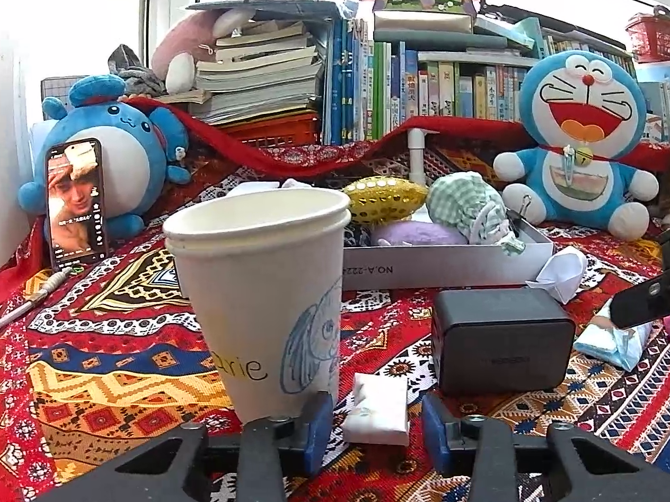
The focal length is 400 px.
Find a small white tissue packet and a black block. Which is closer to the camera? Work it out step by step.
Small white tissue packet: at (376, 416), depth ≈ 14.7 cm
Black block: at (498, 342), depth ≈ 17.4 cm
Comparison: 14.7 < 17.4
Answer: small white tissue packet
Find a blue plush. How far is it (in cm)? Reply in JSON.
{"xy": [112, 151], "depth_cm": 39.8}
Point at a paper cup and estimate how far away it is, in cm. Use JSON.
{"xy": [259, 300], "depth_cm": 13.3}
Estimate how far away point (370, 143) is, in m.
0.559
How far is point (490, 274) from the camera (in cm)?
29.1
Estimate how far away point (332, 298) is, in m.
0.153
